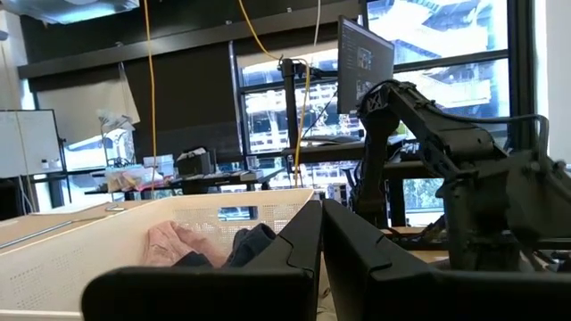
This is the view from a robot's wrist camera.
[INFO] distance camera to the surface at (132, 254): 0.4 meters
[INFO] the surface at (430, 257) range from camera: 0.6 meters
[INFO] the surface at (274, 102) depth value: 3.3 meters
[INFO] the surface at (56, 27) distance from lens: 3.5 meters
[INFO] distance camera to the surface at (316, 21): 3.0 meters
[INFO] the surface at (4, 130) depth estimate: 3.1 meters
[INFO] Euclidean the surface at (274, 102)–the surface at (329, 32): 1.0 meters
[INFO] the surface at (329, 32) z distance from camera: 3.1 meters
